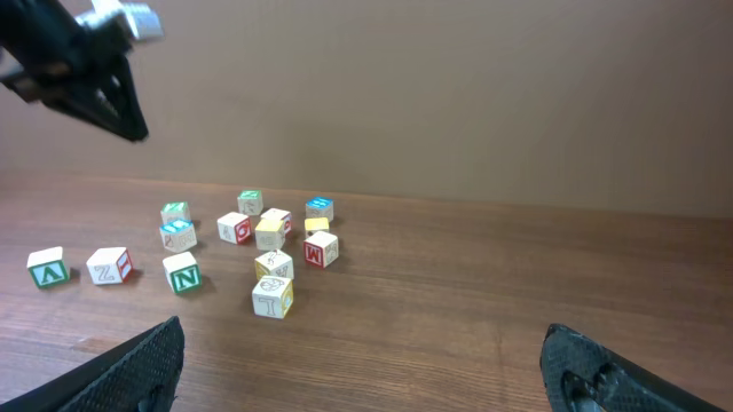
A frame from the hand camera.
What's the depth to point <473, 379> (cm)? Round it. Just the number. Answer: 30
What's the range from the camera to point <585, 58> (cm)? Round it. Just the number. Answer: 52
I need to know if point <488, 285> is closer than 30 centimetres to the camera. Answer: no
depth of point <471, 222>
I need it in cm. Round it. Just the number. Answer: 56
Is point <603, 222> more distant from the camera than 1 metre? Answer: no
